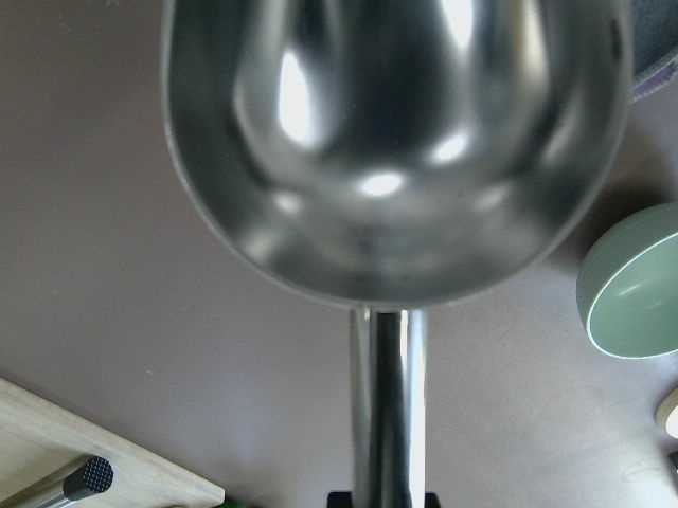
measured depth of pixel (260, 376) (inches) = 17.2
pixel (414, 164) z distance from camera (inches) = 4.4
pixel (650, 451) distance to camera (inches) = 24.1
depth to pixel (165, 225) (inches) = 12.9
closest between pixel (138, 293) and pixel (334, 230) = pixel (334, 230)
